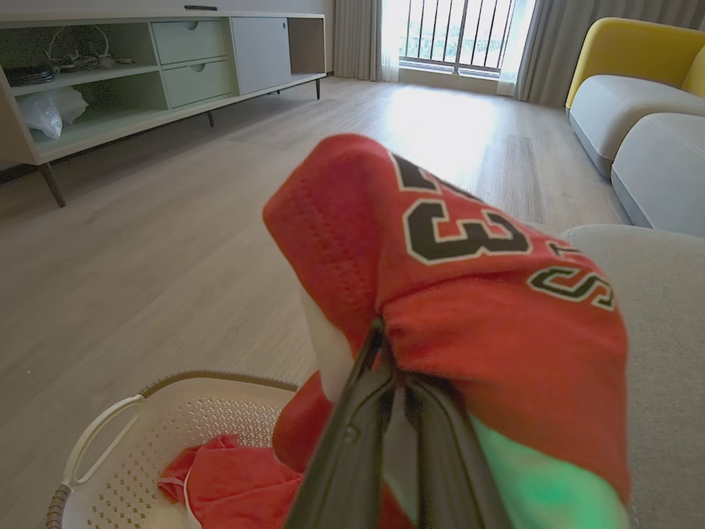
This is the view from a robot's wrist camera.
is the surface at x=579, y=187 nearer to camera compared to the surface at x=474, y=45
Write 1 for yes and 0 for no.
1
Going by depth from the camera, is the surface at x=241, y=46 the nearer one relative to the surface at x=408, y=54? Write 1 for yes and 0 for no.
1
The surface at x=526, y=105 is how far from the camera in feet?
Around 9.2 ft.
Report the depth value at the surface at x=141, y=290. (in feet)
Around 2.9 ft.
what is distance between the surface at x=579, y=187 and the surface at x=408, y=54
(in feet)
Around 8.3 ft.
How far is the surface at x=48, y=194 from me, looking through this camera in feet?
Around 4.2 ft.
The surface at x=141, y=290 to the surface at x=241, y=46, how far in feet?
Around 4.3 ft.
